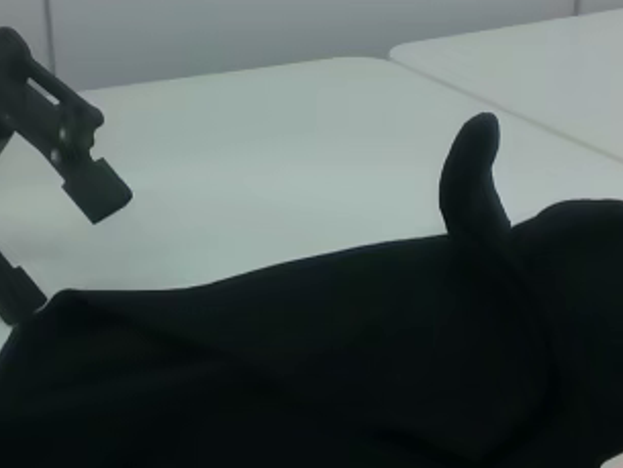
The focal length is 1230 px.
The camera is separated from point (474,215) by 0.51 m.
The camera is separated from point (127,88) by 0.79 m.
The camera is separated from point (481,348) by 0.46 m.
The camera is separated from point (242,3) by 0.86 m.
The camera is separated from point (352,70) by 0.82 m.
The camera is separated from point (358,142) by 0.68 m.
